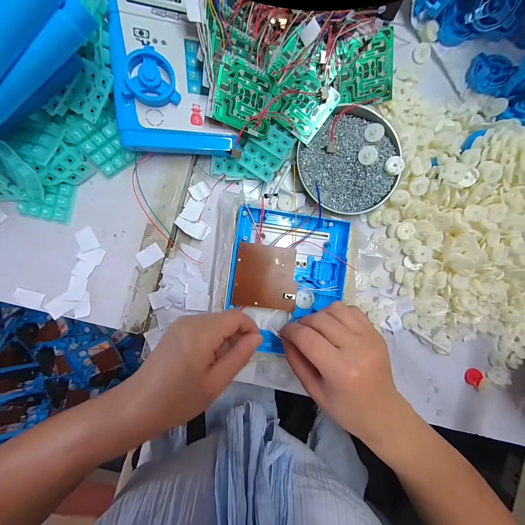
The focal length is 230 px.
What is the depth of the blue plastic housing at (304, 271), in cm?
27.3
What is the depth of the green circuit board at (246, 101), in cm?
26.2
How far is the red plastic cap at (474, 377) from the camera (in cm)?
32.8
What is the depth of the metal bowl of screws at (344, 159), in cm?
30.0
